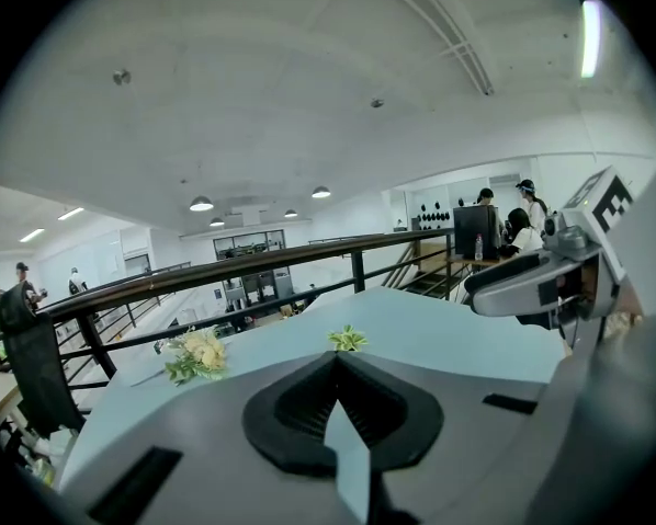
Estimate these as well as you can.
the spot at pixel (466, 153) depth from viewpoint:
2.1 metres.
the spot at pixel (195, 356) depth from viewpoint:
0.3 metres.
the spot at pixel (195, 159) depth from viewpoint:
2.8 metres.
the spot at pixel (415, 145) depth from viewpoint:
2.8 metres.
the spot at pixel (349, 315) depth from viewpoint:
0.6 metres.
